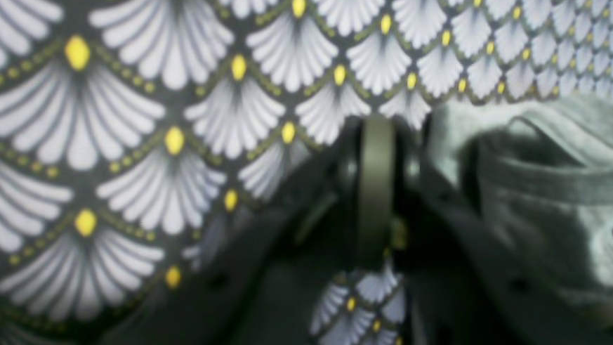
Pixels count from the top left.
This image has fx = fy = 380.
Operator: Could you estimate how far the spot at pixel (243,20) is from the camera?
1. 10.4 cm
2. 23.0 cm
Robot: 1
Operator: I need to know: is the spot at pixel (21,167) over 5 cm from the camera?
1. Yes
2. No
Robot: 1
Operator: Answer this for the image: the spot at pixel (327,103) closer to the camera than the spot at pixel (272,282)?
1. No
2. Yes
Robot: 1
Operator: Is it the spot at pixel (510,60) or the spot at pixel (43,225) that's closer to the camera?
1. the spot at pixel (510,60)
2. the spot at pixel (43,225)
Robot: 2
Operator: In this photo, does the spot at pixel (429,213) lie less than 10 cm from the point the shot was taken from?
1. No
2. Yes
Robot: 2
